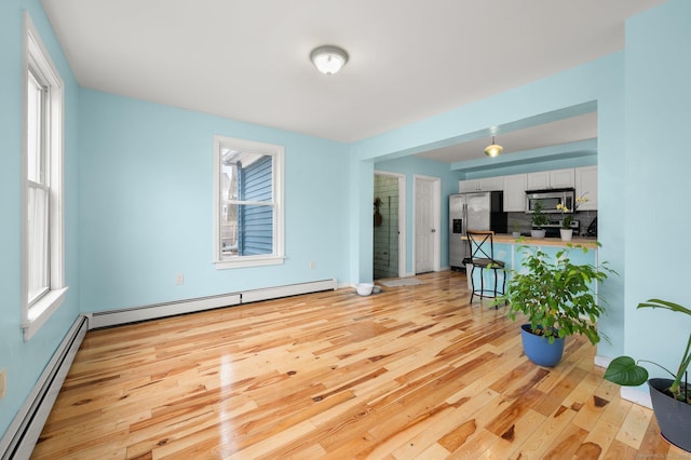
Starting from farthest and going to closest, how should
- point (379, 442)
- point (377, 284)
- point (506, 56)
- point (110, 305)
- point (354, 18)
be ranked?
point (377, 284), point (110, 305), point (506, 56), point (354, 18), point (379, 442)

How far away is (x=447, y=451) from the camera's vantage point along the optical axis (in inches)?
57.0

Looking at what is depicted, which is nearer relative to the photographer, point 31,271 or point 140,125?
point 31,271

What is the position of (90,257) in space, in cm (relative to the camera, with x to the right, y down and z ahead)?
(-263, 28, 302)

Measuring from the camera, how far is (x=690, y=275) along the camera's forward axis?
5.33ft

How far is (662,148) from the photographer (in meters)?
1.71

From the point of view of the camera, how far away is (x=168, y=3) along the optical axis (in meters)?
1.82

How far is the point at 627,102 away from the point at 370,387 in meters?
2.48

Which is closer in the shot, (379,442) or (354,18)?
(379,442)

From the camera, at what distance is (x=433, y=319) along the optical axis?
339 cm

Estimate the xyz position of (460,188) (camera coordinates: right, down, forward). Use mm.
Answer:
(2769, -1001, 7062)

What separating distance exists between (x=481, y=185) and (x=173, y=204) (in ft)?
19.7

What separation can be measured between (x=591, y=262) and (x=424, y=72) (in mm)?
2758

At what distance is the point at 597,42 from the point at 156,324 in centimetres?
475

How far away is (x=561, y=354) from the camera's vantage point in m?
2.34

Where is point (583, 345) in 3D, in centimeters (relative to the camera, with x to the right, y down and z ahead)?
(220, 106, 271)

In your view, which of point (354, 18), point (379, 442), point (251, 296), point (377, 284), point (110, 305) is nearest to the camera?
point (379, 442)

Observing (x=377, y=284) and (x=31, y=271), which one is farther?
(x=377, y=284)

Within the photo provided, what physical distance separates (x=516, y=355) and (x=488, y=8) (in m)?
2.60

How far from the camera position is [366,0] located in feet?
5.82

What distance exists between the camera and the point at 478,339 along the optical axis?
9.25 feet

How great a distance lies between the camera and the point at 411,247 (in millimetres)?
6133

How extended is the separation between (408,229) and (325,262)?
7.07ft
